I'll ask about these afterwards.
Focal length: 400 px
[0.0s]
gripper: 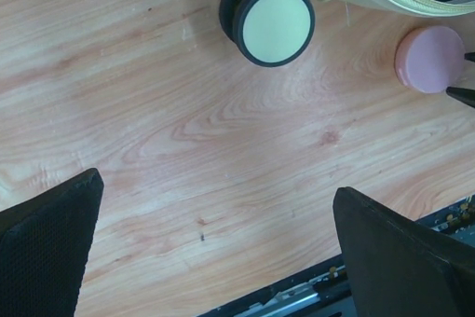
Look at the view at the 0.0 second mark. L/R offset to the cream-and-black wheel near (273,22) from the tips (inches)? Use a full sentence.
The horizontal offset in the image from the tool tip to the cream-and-black wheel near (273,22) is 1.3 inches right.
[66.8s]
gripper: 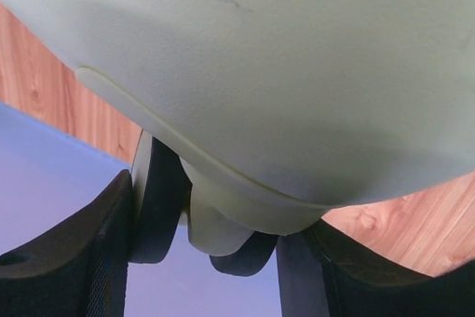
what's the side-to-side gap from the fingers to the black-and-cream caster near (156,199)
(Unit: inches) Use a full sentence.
Relative to the jaws, the side-to-side position of the black-and-cream caster near (156,199) is 0.7 inches left.
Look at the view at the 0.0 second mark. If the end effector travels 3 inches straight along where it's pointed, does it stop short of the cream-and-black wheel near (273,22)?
Yes.
